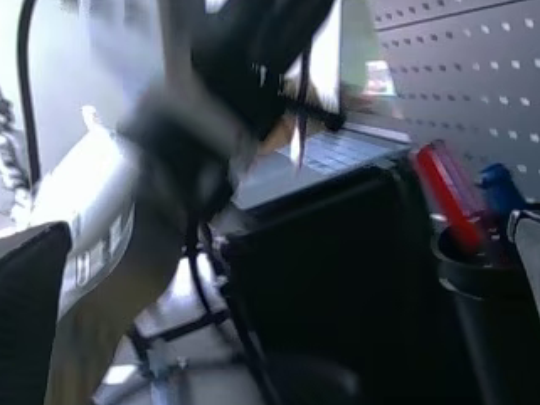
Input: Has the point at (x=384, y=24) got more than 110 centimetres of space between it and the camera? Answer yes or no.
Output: no
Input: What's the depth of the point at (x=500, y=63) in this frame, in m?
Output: approx. 0.488 metres
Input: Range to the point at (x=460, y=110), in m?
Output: approx. 0.579 metres
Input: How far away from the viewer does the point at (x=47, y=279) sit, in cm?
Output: approx. 9.1 centimetres
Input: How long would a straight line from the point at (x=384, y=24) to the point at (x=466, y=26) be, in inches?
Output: approx. 5.7 inches
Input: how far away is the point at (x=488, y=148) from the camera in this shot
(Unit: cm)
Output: approx. 56.1 centimetres
